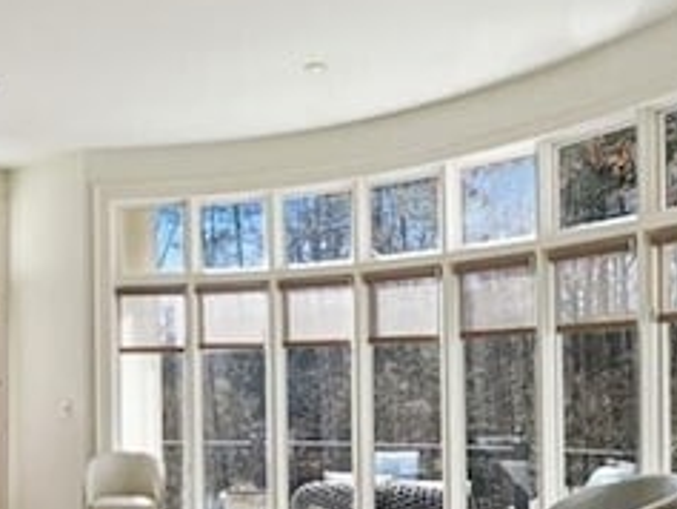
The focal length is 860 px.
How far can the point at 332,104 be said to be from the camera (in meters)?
5.75

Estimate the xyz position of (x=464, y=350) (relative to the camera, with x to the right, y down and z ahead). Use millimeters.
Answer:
(744, 624, 5751)

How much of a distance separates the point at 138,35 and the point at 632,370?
3.11m

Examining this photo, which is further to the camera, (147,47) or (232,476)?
(232,476)

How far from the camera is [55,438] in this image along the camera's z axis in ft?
20.5

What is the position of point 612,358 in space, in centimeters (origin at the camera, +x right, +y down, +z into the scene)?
(142, 60, 514)

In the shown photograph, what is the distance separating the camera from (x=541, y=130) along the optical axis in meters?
5.48

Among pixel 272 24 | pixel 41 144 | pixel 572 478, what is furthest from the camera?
pixel 41 144

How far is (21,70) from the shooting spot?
186 inches

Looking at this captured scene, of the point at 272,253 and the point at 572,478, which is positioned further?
the point at 272,253

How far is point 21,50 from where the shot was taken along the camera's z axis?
14.7 feet

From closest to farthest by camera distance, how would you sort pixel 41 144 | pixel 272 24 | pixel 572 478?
pixel 272 24, pixel 572 478, pixel 41 144

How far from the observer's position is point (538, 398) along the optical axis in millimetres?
5350

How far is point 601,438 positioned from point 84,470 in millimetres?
3408

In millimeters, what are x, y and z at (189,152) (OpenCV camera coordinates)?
(-1115, -743, 6465)

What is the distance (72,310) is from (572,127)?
352 centimetres

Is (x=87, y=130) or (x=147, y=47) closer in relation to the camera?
(x=147, y=47)

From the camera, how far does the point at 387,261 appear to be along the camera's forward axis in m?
6.02

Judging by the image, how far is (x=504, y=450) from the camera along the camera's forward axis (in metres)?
5.52

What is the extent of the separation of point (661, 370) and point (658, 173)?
101 cm

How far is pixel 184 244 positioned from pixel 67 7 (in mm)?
2696

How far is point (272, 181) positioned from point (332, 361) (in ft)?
4.42

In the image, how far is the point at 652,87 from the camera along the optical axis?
16.3 ft
